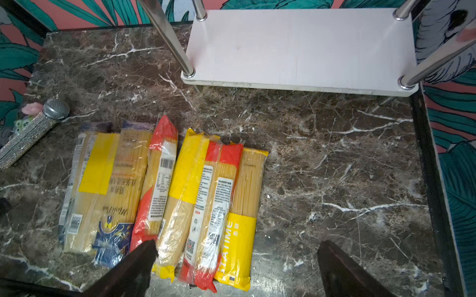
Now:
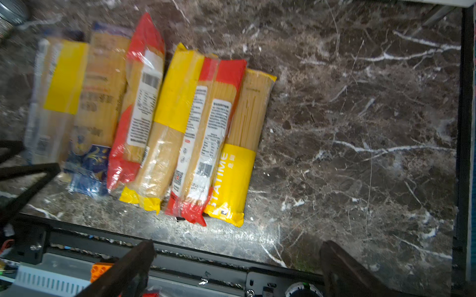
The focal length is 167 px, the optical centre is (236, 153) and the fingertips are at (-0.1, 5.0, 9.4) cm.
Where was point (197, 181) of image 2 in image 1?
[208, 251]
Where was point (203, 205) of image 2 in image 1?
[213, 272]
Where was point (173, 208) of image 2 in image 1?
[187, 276]
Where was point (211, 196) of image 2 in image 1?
[219, 262]
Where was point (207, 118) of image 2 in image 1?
[214, 193]
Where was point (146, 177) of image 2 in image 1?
[162, 248]
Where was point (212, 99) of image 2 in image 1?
[217, 177]
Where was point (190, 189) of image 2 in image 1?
[201, 258]
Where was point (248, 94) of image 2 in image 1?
[246, 169]
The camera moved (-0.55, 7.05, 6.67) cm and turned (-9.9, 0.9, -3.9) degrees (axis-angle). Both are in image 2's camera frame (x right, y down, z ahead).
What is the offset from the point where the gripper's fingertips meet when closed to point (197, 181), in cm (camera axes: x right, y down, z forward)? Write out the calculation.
Same point in image 1: (208, 251)
Lens distortion: small, but non-square pixels can throw off triangulation
Depth by eye ≈ 28.4 cm
Right of the camera ≈ -6.5 cm
Down from the camera ≈ 4.5 cm
From the fingertips = (right, down, depth) − fingertips = (-6.5, 4.5, 28.4) − (-0.1, 5.0, 9.4) = (-6.4, -0.5, 19.0) cm
Would closing now pinch that exact spot? no
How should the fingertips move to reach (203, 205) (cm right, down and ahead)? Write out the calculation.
Same point in image 1: (213, 272)
Lens distortion: small, but non-square pixels can throw off triangulation
Depth by eye ≈ 28.6 cm
Right of the camera ≈ -5.6 cm
Down from the camera ≈ 8.3 cm
From the fingertips = (right, down, depth) − fingertips = (-5.6, 8.3, 28.6) − (-0.1, 5.0, 9.4) = (-5.5, 3.3, 19.2) cm
Would closing now pinch that exact spot? no
